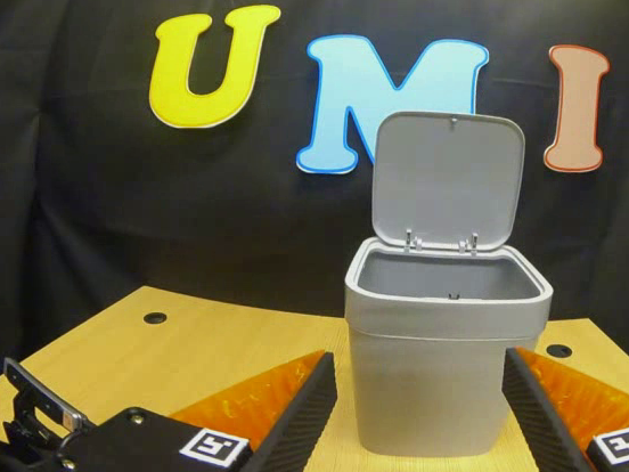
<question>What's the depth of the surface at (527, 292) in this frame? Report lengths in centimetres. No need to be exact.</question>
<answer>33 centimetres</answer>
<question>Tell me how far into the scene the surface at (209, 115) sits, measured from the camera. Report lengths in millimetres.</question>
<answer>691 millimetres</answer>
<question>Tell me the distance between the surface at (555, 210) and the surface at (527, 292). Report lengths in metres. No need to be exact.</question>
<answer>0.41 metres</answer>
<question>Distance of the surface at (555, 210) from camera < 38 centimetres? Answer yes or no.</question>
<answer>No</answer>
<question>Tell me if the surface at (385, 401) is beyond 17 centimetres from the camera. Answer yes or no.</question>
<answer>Yes</answer>
